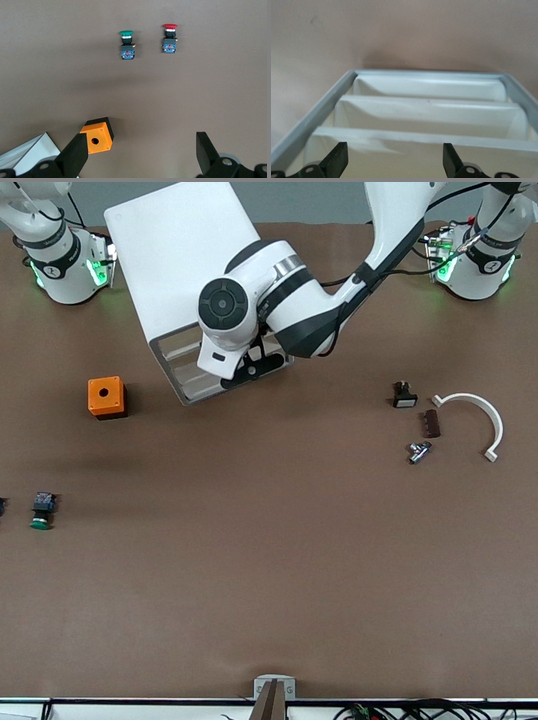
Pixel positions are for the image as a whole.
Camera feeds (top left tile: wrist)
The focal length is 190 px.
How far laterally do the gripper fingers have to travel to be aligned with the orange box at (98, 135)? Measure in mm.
For the orange box at (98, 135): 148 mm to the left.
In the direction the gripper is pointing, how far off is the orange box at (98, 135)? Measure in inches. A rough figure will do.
14 in along the approach axis.
